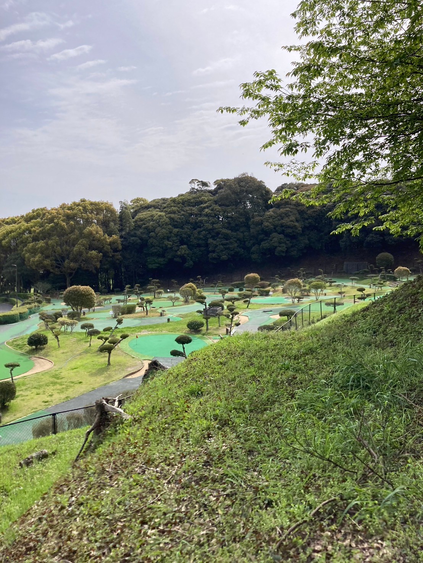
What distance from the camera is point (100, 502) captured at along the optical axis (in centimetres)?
394

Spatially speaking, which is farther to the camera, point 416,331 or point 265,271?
point 265,271

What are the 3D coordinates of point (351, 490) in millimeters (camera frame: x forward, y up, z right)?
(2922, -1732, 1159)

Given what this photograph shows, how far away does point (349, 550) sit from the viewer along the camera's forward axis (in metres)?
2.49

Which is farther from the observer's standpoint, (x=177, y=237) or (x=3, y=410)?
(x=177, y=237)

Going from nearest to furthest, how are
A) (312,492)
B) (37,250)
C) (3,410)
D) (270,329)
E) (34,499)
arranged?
1. (312,492)
2. (34,499)
3. (3,410)
4. (270,329)
5. (37,250)

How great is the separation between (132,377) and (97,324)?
12.6 metres

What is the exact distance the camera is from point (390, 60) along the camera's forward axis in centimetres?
557

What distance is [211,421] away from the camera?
482 cm

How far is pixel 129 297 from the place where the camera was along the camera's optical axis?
4031 cm

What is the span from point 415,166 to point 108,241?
42.0m

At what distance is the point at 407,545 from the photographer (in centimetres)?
241

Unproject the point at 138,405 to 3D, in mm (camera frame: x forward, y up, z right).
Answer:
(6551, -2299, -1347)

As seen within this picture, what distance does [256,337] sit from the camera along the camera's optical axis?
908 centimetres

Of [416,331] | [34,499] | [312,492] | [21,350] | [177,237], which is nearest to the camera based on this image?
[312,492]

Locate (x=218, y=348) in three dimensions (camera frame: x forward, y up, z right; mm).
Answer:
(8602, -1625, 181)

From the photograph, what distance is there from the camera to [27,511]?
4684 mm

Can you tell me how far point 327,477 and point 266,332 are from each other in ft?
22.9

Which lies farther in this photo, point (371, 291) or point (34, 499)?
point (371, 291)

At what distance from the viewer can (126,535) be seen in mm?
3340

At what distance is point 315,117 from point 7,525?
7.76 metres

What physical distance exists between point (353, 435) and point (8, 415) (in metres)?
13.1

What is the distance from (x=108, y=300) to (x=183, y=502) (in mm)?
36475
